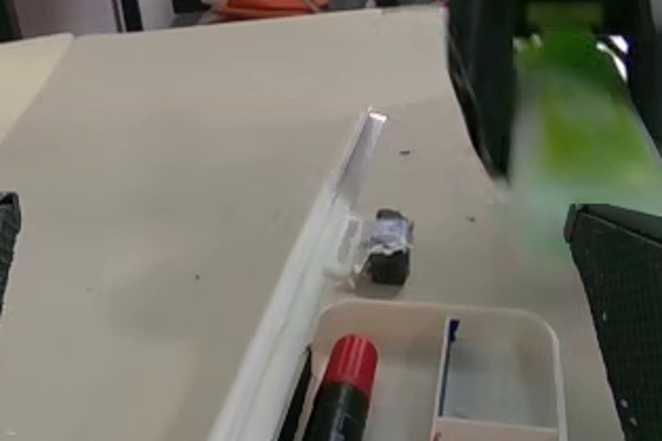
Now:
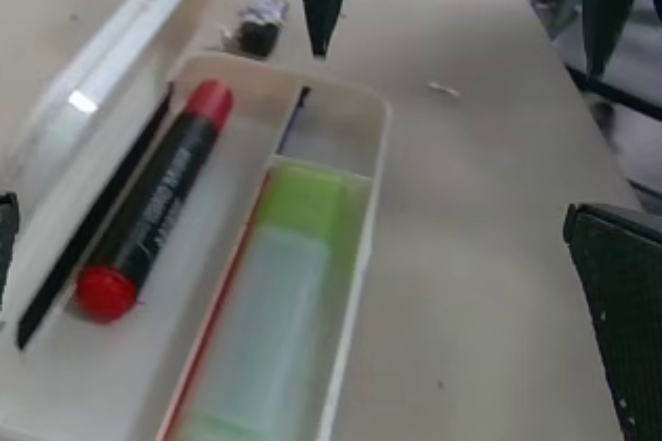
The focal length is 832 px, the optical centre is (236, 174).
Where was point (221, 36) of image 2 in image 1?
[350, 274]
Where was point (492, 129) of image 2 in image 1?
hidden
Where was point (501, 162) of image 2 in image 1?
out of view
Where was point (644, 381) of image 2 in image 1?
on the gripper
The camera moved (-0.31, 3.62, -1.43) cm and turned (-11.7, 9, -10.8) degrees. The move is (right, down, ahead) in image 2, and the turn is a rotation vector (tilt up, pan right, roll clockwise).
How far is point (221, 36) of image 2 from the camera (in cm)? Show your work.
In image 1: (350, 274)
Lens distortion: small
Corrected for the turn = (350, 274) rotated by (11.7, -9, 10.8) degrees = (214, 111)
Shift in y = 111 - 36 = 75 px
Pixels from centre = 111 - 174 = -63 px
Depth = (focal length × move down - pixels from centre × move ahead) / shift = (832 × 3.62 - (-63) × (-1.43)) / 75 = (3011.84 - 90.09) / 75 = 2921.75 / 75 = 39.0 cm
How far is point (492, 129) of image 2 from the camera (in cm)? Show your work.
In image 1: hidden, so can't triangulate
Estimated depth ≈ 34.5 cm
